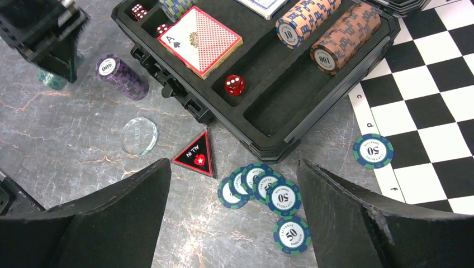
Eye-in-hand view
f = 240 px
### aligned with the red die at (234, 85) within 0.8 inches?
nope

### Along the approach vector, what's the offset from the TCP to the red die at (234, 85)? Report lengths in inches.
Roughly 5.2 inches.

### What direction, left or right, puts the gripper in line with the triangular all-in marker?
I'm going with left.

### Still short of the triangular all-in marker after the jaws advance 2.2 inches straight ahead?
yep

